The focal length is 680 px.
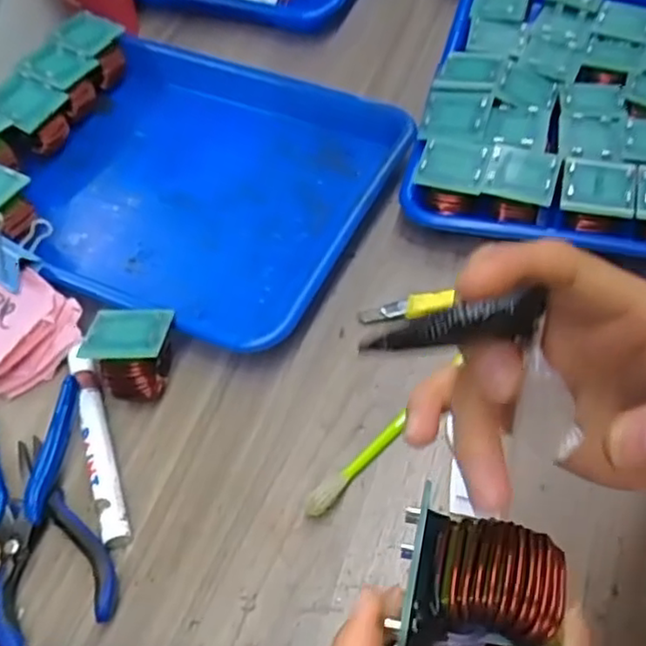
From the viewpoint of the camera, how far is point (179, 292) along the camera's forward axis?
475 millimetres

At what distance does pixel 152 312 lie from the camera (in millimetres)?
418

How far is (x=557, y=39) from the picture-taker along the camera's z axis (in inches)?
21.45

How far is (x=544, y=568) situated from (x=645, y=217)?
323 millimetres

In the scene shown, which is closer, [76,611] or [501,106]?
[76,611]

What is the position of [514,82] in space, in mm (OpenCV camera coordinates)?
(143, -178, 512)

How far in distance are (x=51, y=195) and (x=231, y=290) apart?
0.596ft

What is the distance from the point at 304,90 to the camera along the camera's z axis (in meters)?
0.570

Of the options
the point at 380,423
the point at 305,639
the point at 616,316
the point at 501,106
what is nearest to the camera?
the point at 616,316

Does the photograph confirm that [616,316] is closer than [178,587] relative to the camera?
Yes

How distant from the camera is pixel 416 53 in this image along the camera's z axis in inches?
27.26

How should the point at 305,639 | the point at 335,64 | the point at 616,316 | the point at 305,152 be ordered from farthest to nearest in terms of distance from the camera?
the point at 335,64 > the point at 305,152 > the point at 305,639 > the point at 616,316

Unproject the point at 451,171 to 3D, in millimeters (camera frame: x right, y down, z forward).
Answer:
(88, -102, 464)

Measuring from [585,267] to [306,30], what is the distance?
1.862 feet

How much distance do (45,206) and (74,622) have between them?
1.043 ft

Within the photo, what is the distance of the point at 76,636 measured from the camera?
346 millimetres

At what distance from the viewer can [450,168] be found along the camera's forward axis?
46.6cm

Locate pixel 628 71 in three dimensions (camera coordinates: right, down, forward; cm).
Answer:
(23.1, -18.9, 51.3)

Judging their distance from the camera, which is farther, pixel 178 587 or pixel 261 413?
pixel 261 413

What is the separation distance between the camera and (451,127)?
49.3 cm

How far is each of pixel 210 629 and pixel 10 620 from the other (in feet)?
0.328

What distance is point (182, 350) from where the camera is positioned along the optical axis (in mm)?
444

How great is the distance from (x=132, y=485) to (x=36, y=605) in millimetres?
79
